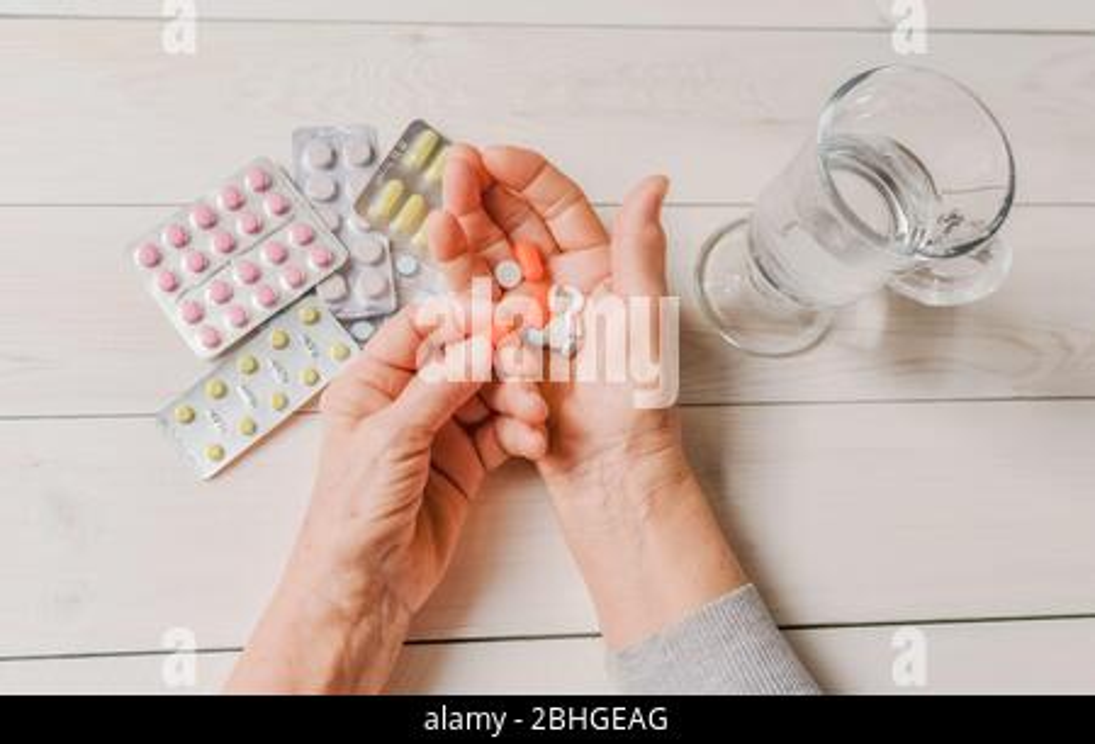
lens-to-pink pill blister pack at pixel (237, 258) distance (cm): 70
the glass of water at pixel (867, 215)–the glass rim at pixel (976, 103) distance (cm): 6
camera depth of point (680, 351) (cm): 70
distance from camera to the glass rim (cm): 64
